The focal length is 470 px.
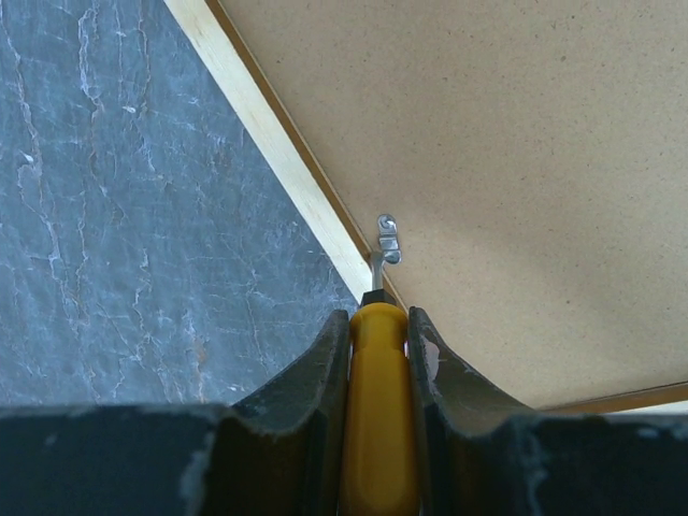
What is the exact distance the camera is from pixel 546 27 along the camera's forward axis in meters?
0.143

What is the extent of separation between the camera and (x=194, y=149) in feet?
0.736

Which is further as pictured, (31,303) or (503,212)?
(31,303)

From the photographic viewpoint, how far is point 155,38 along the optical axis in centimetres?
20.3

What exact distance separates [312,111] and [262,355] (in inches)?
6.08

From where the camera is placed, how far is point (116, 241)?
0.272 m

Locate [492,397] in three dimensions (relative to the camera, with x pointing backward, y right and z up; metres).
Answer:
(-0.078, 0.026, -0.024)

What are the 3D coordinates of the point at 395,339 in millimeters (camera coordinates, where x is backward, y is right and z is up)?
(-115, 13, -20)

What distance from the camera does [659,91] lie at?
14.0 cm

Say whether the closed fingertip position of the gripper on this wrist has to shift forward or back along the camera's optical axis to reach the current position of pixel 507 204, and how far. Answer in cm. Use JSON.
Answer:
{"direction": "forward", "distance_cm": 2.7}

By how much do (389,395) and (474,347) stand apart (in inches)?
5.07

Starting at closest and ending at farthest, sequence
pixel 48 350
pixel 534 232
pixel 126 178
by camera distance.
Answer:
pixel 534 232 → pixel 126 178 → pixel 48 350

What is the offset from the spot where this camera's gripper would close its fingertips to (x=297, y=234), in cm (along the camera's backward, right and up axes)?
(-8.0, -3.4, 3.0)

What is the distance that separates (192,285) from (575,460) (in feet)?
0.853

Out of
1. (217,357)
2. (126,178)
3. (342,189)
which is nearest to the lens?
(342,189)

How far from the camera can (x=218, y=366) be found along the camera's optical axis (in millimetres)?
300

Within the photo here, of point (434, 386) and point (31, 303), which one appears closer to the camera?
point (434, 386)

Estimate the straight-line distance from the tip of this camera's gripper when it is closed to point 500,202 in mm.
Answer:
69

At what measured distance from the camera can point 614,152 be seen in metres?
0.153

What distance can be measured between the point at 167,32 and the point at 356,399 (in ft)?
0.580

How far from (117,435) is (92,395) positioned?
38.3 cm

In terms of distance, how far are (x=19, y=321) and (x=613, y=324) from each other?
14.80 inches

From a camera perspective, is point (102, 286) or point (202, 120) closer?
point (202, 120)

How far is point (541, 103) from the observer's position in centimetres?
15.4

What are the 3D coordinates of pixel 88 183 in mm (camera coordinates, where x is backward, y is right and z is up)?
(-257, -134, 39)

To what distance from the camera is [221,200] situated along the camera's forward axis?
0.768ft

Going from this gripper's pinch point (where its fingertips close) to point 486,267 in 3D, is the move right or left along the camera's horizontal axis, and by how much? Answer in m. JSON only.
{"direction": "right", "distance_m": 0.048}
